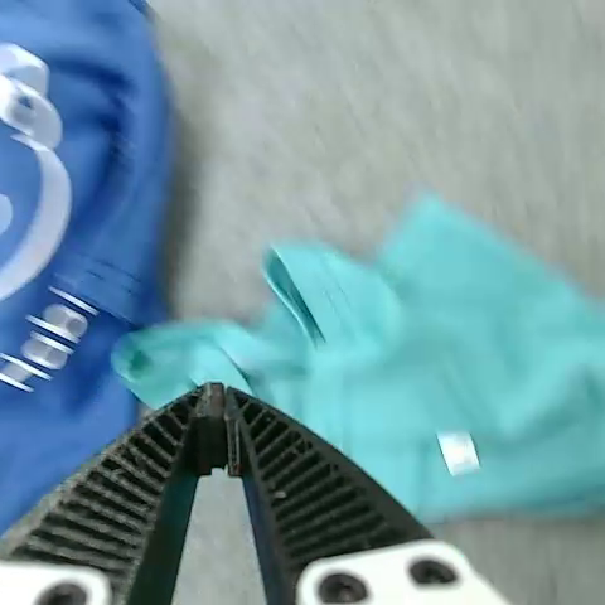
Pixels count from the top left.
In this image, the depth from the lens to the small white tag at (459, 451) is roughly 27 centimetres.
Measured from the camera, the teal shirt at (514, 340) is 28 centimetres away.
